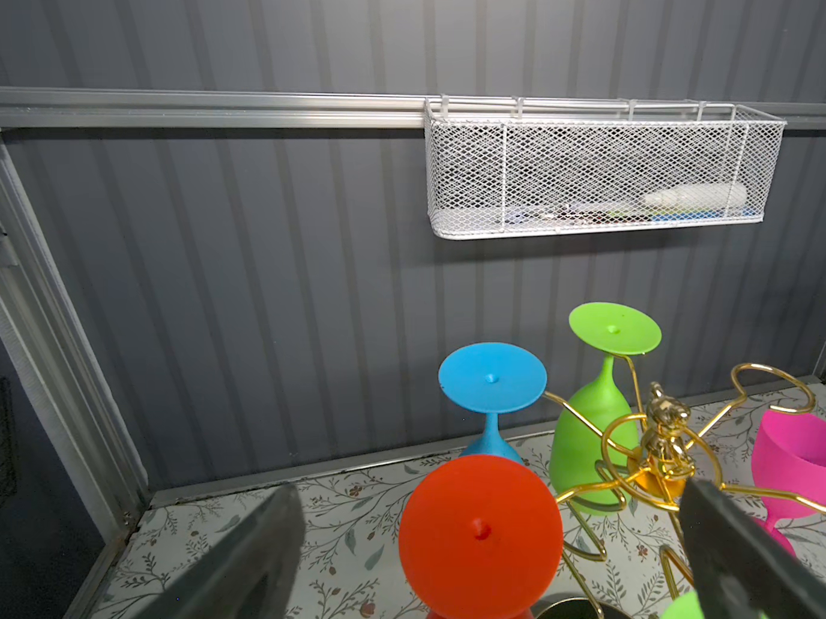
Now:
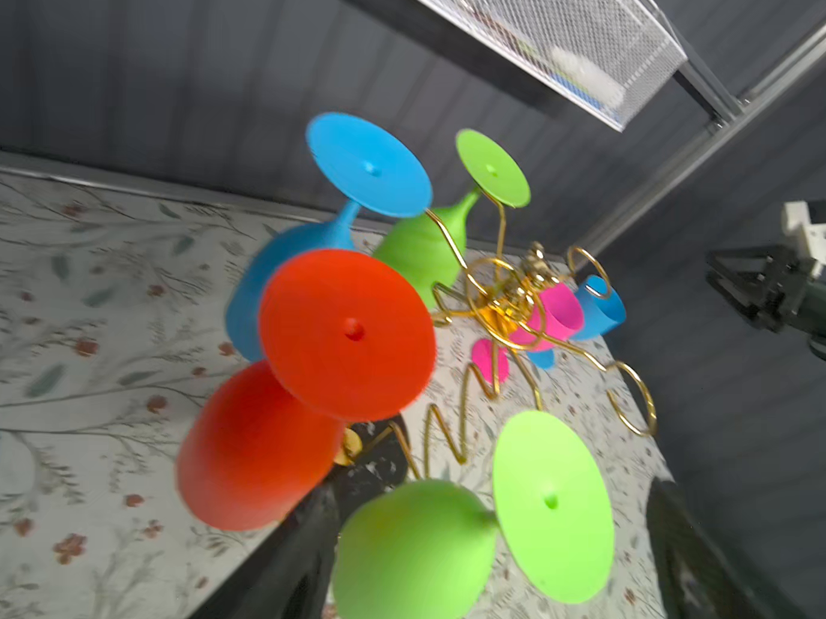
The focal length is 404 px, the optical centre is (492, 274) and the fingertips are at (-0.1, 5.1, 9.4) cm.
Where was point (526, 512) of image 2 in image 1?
out of view
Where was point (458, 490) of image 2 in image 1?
out of view
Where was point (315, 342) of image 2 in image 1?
[448, 551]
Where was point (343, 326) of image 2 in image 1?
[471, 529]
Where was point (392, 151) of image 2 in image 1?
[505, 356]
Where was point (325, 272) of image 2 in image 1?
[449, 483]
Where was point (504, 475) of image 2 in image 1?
out of view
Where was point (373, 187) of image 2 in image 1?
[493, 393]
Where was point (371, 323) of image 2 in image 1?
[495, 519]
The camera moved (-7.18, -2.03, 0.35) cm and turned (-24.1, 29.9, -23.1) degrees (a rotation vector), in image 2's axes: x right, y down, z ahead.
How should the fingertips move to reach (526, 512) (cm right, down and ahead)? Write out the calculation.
Same point in image 1: out of view, so can't triangulate
Estimated depth ≈ 17.5 cm
Right of the camera ≈ 1.5 cm
Down from the camera ≈ 9.7 cm
Offset = (right, down, depth) − fingertips = (1.5, 9.7, 17.5) − (-0.1, 5.1, 9.4) = (1.6, 4.6, 8.1) cm
Would closing now pinch that exact spot? no
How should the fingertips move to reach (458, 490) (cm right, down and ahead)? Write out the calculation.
Same point in image 1: out of view, so can't triangulate
Estimated depth ≈ 24.2 cm
Right of the camera ≈ -2.1 cm
Down from the camera ≈ 12.1 cm
Offset = (right, down, depth) − fingertips = (-2.1, 12.1, 24.2) − (-0.1, 5.1, 9.4) = (-2.0, 7.0, 14.8) cm
Would closing now pinch that exact spot? no
